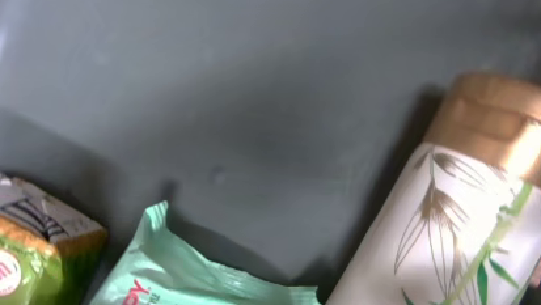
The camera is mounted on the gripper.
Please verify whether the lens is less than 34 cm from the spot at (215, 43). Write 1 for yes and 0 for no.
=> 1
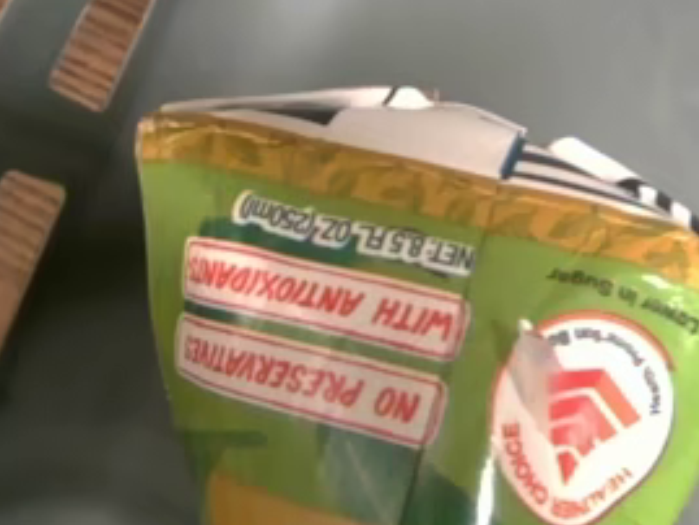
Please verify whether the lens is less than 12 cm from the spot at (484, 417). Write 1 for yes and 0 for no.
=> 1
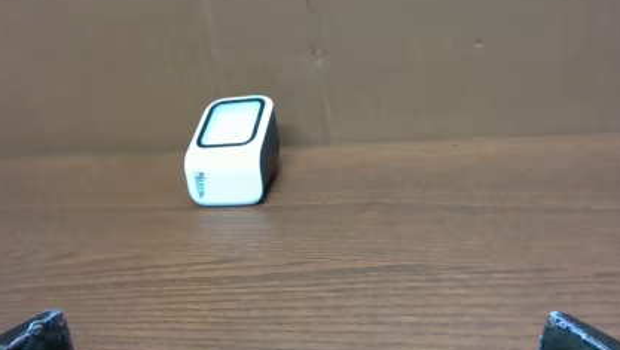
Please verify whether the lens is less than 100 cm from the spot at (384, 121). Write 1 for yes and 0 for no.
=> 1
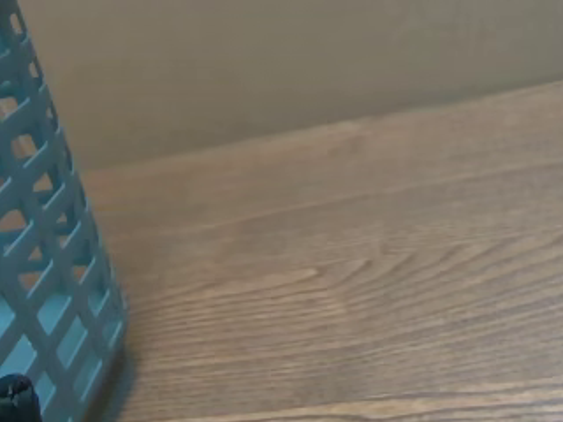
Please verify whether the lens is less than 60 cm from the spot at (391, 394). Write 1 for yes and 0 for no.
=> 1
